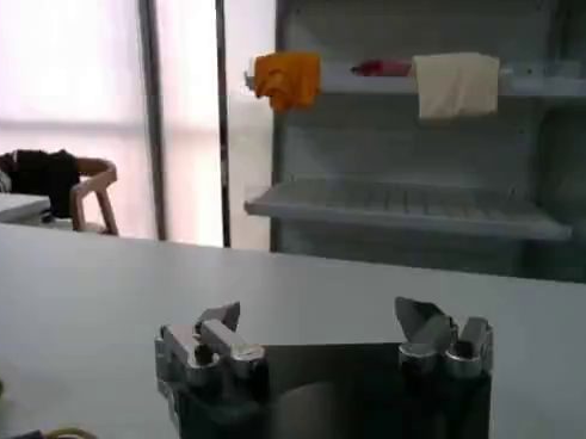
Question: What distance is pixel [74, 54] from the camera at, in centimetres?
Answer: About 197.8 cm.

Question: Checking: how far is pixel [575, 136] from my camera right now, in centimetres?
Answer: I'd say 116.8 cm.

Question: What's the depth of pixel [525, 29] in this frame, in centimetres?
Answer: About 124.0 cm.

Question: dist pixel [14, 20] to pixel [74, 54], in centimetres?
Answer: My estimate is 35.9 cm.

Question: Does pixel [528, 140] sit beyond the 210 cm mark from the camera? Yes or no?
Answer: No

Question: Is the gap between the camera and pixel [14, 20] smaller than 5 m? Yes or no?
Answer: Yes

